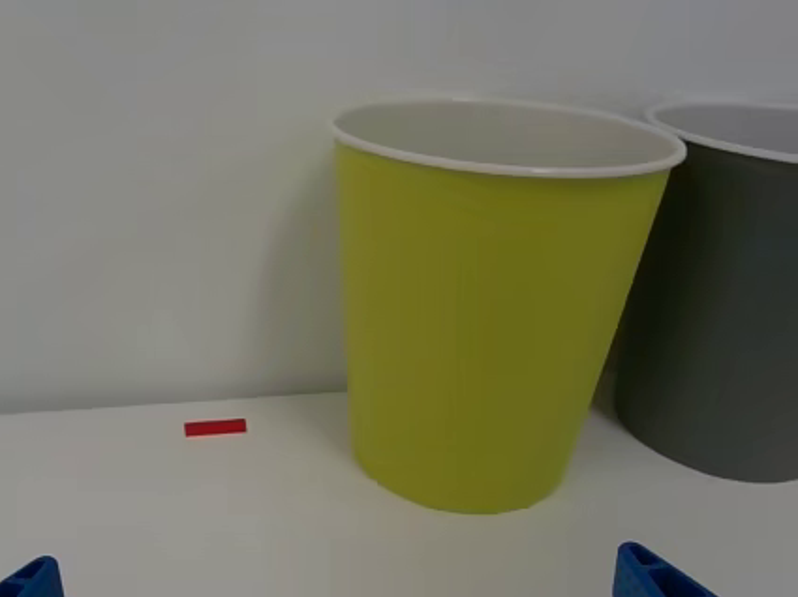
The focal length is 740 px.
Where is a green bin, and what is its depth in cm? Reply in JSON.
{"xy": [492, 305], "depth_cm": 39.1}
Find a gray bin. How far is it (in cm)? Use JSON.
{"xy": [735, 305], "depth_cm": 46.0}
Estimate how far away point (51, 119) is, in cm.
47.2
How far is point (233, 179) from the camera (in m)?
0.513
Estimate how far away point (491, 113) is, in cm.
52.0
